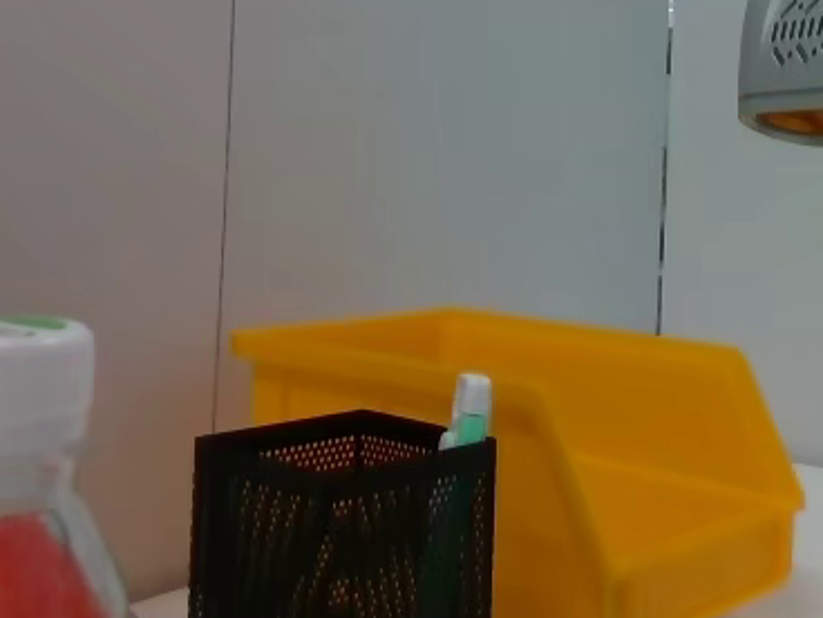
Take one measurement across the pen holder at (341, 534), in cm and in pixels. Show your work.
Real span ~ 9.6 cm
Opposite edges: (193, 531), (493, 531)
Span in the image = 493 - 193 = 300 px
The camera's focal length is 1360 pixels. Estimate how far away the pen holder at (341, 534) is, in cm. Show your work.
Distance from the camera = focal length * real span / span in the image = 1360 * 9.6 / 300 = 43.5 cm
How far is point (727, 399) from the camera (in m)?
0.603
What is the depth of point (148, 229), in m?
0.623
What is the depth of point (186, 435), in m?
0.642
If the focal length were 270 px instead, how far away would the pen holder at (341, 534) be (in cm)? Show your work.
Distance from the camera = focal length * real span / span in the image = 270 * 9.6 / 300 = 8.6 cm
